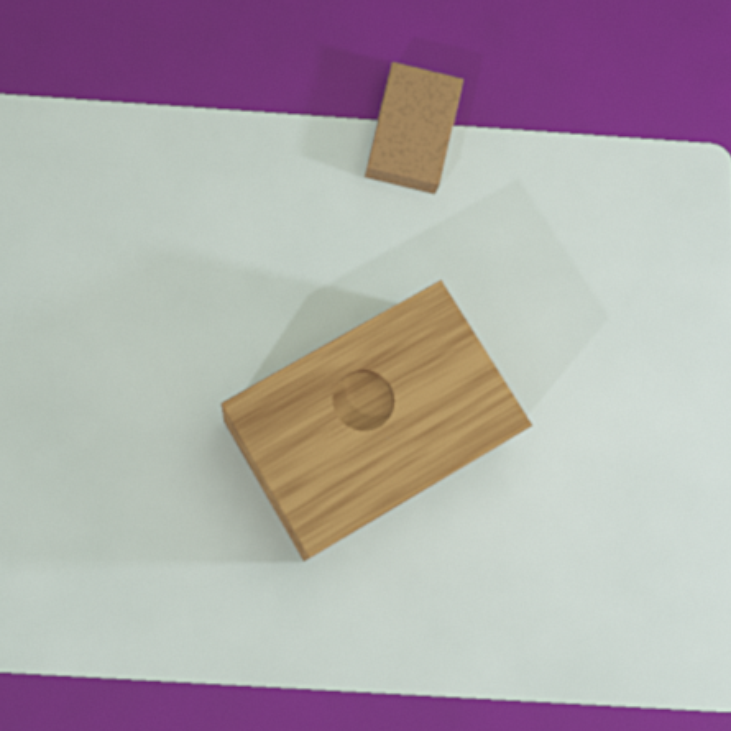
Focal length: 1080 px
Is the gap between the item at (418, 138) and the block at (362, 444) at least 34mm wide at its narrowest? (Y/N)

Y.

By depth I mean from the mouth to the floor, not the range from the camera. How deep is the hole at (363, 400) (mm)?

7

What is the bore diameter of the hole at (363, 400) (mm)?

30

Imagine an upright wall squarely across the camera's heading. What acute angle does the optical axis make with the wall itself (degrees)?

13

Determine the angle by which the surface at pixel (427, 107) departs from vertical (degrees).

90

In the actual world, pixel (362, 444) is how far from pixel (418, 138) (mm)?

186

